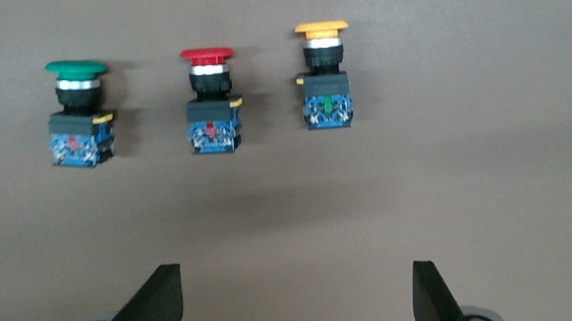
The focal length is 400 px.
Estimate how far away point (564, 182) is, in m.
0.328
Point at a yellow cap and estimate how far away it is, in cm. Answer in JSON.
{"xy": [317, 28], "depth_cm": 27.7}
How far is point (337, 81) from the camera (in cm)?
28.5
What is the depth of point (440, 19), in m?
0.304
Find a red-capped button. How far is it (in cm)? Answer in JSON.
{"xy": [211, 56], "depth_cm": 27.7}
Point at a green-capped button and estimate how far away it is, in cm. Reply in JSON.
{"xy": [70, 69], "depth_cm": 27.7}
